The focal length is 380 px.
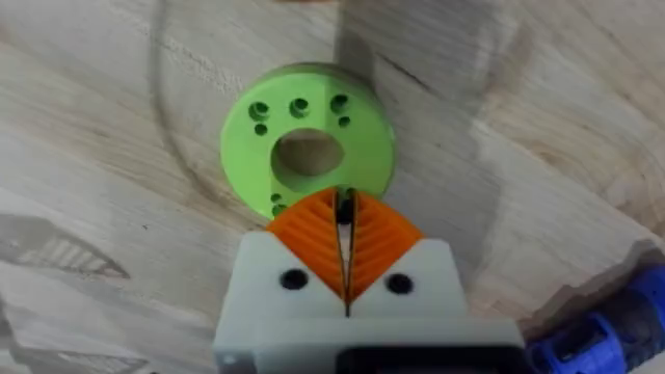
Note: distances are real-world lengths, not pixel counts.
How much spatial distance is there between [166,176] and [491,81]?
0.18 m

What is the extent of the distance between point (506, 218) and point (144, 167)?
0.21m

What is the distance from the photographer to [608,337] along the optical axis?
23.7 centimetres

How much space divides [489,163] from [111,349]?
31.7 centimetres

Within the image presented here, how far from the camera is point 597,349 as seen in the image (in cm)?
24.0

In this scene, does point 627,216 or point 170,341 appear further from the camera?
point 170,341

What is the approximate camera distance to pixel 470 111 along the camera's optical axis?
19.5cm

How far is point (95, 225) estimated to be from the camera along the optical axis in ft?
0.79

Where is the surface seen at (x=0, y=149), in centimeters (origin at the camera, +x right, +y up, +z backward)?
(-18.9, 1.8, -21.3)

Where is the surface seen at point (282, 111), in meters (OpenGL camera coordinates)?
(-0.025, 0.032, -0.176)

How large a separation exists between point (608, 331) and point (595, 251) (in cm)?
5.0

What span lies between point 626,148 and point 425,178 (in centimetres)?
10.7

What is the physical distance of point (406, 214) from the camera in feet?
0.75

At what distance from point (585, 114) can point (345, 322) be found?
6.62 inches

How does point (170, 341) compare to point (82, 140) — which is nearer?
point (82, 140)

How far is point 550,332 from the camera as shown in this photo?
0.28 meters

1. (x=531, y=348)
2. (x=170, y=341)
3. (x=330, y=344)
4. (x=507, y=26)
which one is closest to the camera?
(x=330, y=344)

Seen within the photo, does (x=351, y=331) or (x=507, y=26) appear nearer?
(x=351, y=331)

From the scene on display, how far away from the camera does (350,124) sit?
0.18 meters

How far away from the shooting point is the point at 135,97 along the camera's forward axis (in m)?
0.20

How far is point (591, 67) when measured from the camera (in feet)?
0.60

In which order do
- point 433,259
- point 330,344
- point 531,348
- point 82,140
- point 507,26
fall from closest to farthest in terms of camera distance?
point 330,344
point 433,259
point 507,26
point 82,140
point 531,348

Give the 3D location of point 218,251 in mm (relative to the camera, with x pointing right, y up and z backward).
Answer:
(-77, -47, -249)
